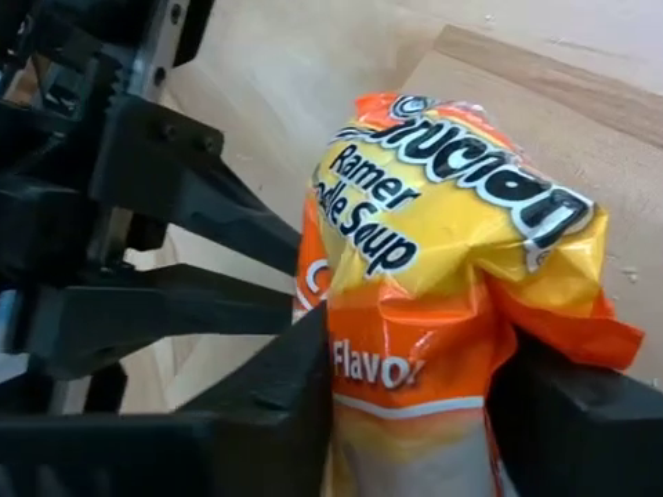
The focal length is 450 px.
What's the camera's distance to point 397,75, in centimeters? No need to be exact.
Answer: 19
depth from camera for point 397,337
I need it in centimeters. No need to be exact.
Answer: 7
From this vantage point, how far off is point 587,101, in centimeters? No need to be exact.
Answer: 12
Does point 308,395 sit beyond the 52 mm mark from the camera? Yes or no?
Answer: yes
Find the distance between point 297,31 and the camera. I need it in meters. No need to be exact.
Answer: 0.26
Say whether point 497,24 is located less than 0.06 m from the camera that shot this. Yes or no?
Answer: no
